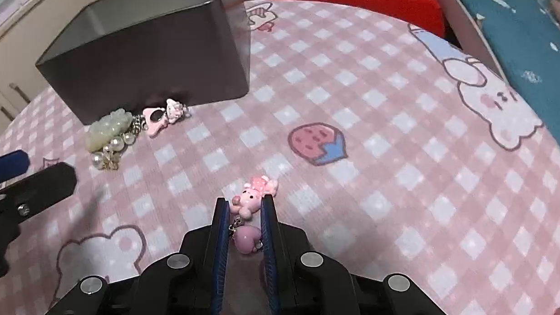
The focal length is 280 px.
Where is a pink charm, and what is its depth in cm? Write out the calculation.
Position in the image: (246, 237)
Edge pixels: (243, 254), (250, 225)
Apparent size = √((250 − 243)² + (254 − 225)²) = 30 px
Real size ≈ 1.3 cm
Depth = focal length × real size / apparent size = 280 × 1.3 / 30 = 12.1 cm
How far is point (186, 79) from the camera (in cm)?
17.1
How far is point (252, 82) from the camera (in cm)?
18.8
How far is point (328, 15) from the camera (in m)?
0.221
